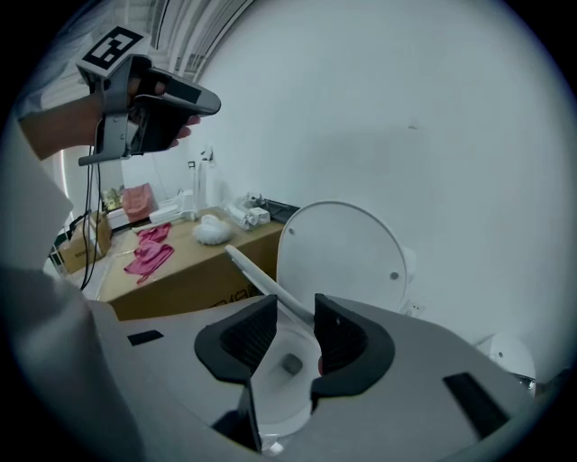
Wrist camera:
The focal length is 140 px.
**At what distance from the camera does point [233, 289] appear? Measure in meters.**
Somewhere near 0.458 meters.

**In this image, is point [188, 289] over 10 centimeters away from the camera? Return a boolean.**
True

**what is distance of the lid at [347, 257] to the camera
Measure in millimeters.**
Maybe 276 millimeters.

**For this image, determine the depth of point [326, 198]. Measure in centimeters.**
I'd say 51.2 centimeters.

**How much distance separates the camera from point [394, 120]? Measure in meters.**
Roughly 0.271 meters from the viewpoint.

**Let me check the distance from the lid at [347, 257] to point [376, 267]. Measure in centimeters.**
Roughly 6.3 centimeters.

